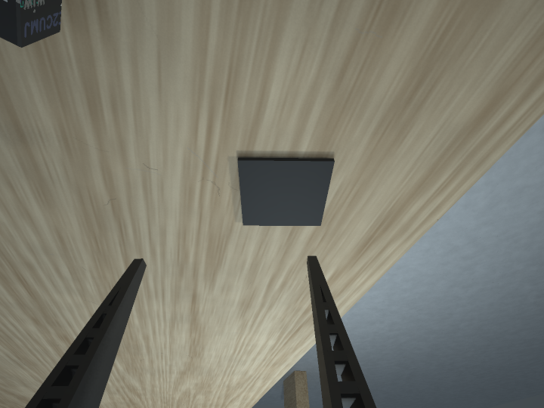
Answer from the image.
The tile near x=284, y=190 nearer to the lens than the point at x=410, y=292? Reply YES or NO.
YES.
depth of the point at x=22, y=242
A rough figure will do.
Roughly 0.22m.
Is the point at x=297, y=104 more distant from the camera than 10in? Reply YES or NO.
NO.
